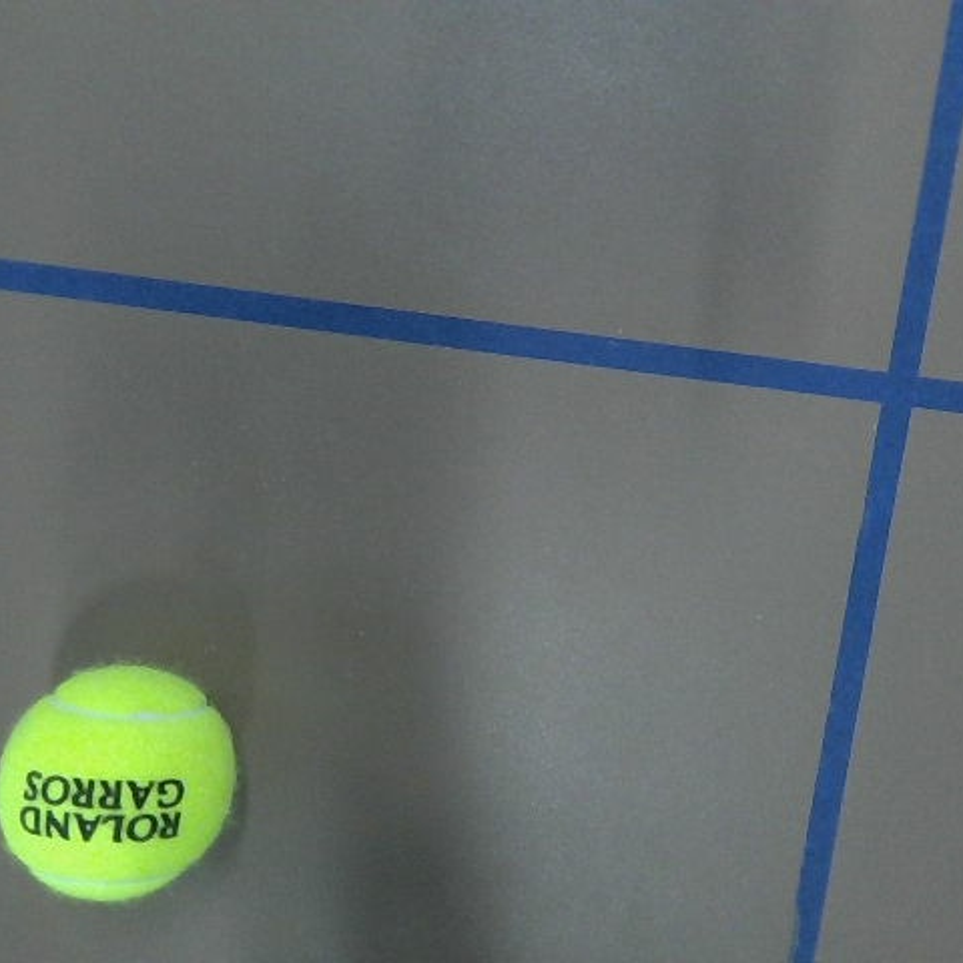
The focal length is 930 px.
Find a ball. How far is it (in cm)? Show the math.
Pixel: (117, 767)
Opposite edges: (46, 697), (184, 869)
Apparent size = √((184 − 46)² + (869 − 697)²) = 221 px
True size ≈ 6.5 cm
Distance = focal length × true size ÷ apparent size = 930 × 6.5 ÷ 221 = 27.4 cm
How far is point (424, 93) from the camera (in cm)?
29.8
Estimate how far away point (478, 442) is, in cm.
30.9
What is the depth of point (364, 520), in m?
0.312
